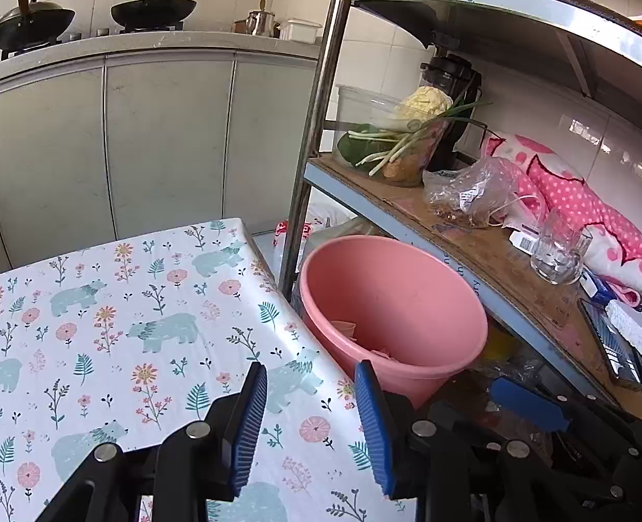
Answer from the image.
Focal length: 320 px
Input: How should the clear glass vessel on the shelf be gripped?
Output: Gently, with light, even pressure.
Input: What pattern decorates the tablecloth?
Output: The tablecloth is printed with animals, flowers and leafy sprigs on a white background.
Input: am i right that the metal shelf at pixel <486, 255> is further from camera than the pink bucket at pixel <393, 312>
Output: no
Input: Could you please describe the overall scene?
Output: The scene shows a kitchen area with a patterned cloth-covered surface in the foreground and a shelving unit on the right that holds assorted household items. A pink bucket sits beside the shelving, and dark pans rest on a counter in the background. Black gripper fingers with blue pads are visible along the lower edge.
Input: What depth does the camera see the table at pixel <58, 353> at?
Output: approximately 19.7 cm
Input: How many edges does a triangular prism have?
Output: Nine edges.
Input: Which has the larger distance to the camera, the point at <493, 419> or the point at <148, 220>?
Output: the point at <148, 220>
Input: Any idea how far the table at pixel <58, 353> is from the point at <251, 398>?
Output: approximately 23.3 cm
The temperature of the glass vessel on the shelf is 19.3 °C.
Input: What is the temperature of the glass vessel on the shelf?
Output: The temperature of the glass vessel is 19.3 °C.
